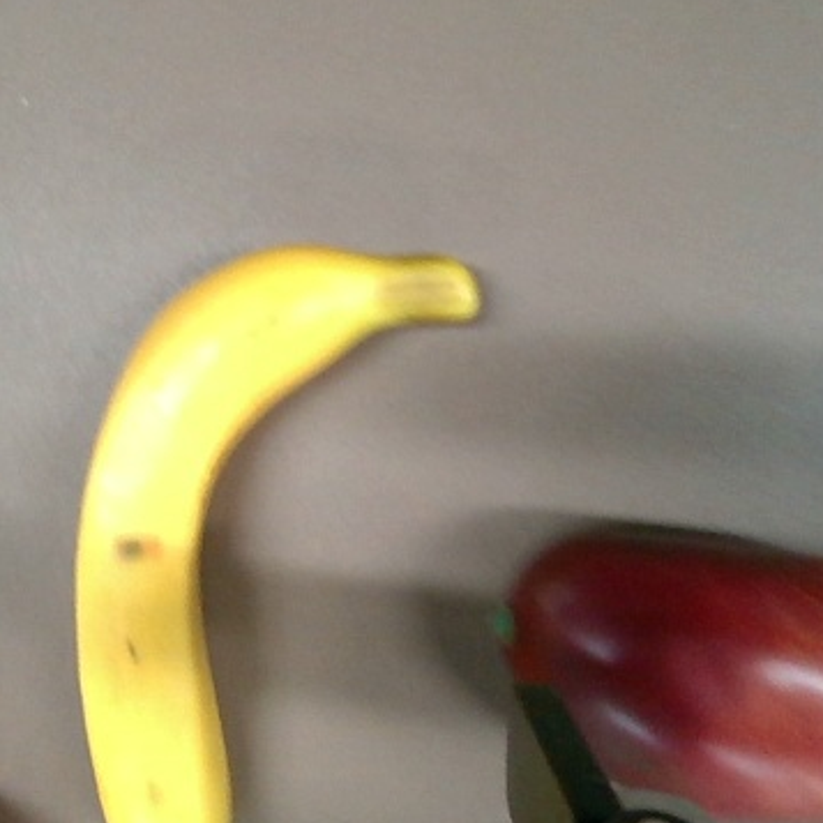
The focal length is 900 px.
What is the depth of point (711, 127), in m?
0.240
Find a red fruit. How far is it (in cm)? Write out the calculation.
Position in the image: (745, 678)
Opposite edges: (755, 818), (786, 553)
Apparent span = sqrt((786 - 755)**2 + (818 - 553)**2) = 267 px
Physical span ~ 6.1 cm
Depth = focal length * physical span / apparent span = 900 * 6.1 / 267 = 20.6 cm
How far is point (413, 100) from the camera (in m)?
0.251
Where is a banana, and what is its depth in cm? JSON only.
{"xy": [263, 321], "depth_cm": 23.1}
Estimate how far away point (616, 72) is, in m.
0.243
